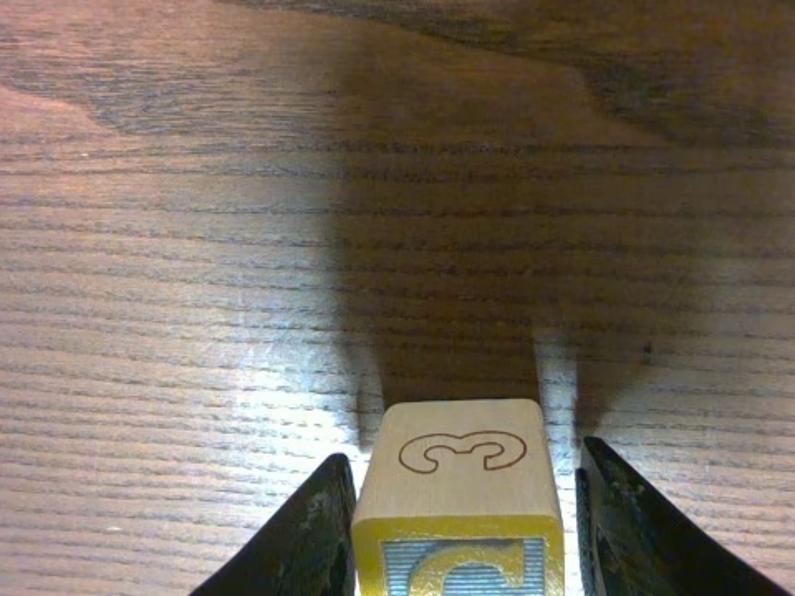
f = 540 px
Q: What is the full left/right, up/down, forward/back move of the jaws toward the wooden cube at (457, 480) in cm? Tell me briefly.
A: 0.1 centimetres to the right, 1.4 centimetres up and 1.1 centimetres back to get there.
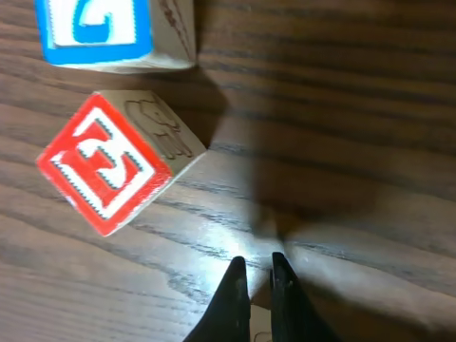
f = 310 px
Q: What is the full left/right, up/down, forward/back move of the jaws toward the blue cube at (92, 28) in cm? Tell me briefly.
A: 3.8 centimetres to the left, 7.2 centimetres up and 0.9 centimetres forward to get there.
